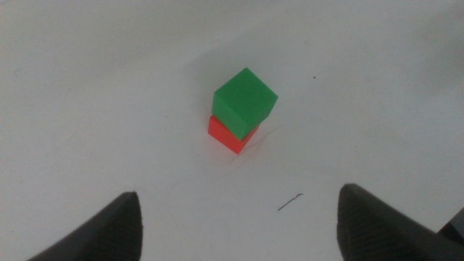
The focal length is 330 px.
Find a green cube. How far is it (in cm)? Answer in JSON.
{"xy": [243, 98], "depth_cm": 34.3}
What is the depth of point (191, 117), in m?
0.451
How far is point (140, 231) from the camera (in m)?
0.118
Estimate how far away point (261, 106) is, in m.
0.342
